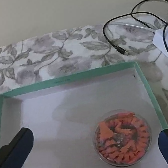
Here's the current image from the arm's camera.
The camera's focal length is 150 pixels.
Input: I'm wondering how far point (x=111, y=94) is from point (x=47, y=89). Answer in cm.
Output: 10 centimeters
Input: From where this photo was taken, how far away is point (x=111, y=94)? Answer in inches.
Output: 9 inches
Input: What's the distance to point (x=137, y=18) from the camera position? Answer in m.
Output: 0.34 meters
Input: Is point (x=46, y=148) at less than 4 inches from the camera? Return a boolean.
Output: false
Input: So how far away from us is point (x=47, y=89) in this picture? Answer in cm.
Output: 24 centimeters
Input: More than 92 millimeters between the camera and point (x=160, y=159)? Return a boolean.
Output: true
